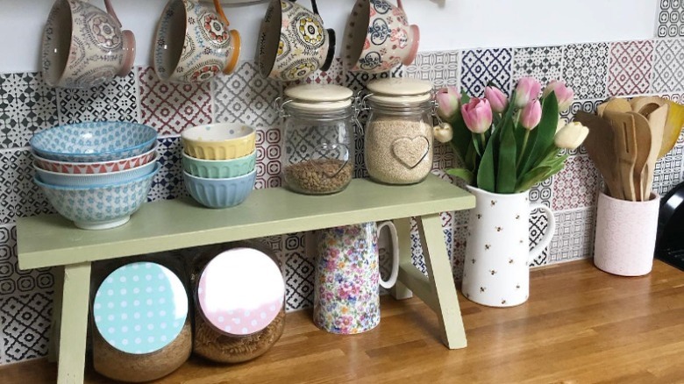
Question: Say whether the white jug with bee print near (501, 248) sits closer to the lens than the pink patterned bowl near (96, 165) does.
1. Yes
2. No
Answer: 2.

Question: Could you check which is nearer to the camera, the point at (564, 67) or the ribbed ceramic bowl near (94, 141)?
1. the point at (564, 67)
2. the ribbed ceramic bowl near (94, 141)
Answer: 2.

Question: Quick sanity check: the glass storage jar near (238, 303) more than 0.69m out from the camera?
1. No
2. Yes
Answer: 2.

Question: How far back from the lens is the bouquet of tulips?
1. 1.23m
2. 1.74m
Answer: 2.

Question: Distance from the white jug with bee print near (501, 248) to the pink patterned bowl near (96, 165)?
1. 1.20m
2. 0.31m
3. 0.61m
4. 0.16m
Answer: 3.

